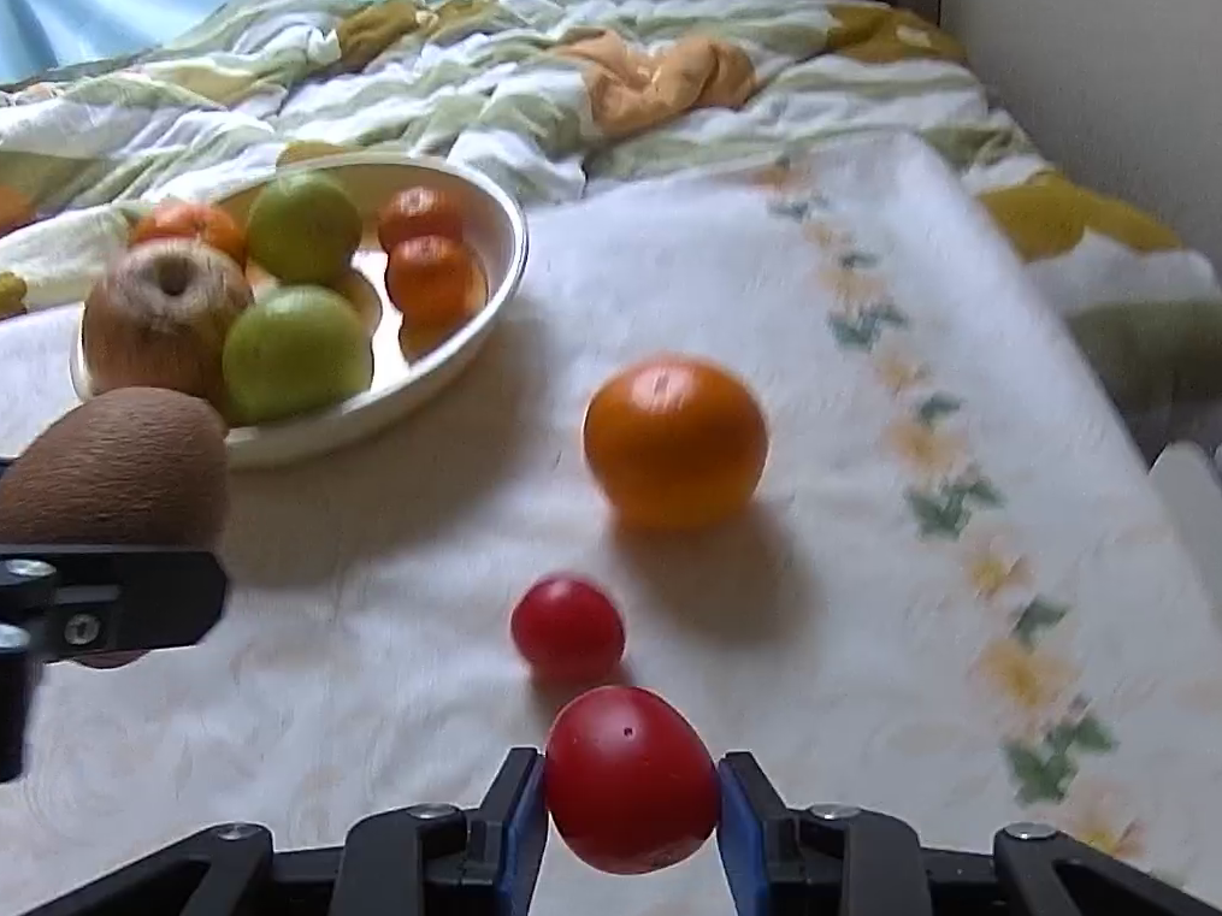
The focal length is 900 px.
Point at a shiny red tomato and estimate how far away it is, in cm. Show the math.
Position in the image: (568, 631)
Edge pixels: (527, 661), (611, 600)
Apparent size = sqrt((611 - 527)^2 + (661 - 600)^2) = 104 px
Real size: about 2.9 cm
Depth = focal length * real size / apparent size = 900 * 2.9 / 104 = 25.1 cm
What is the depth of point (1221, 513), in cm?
24.7
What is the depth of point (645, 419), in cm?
26.5
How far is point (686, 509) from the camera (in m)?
0.27
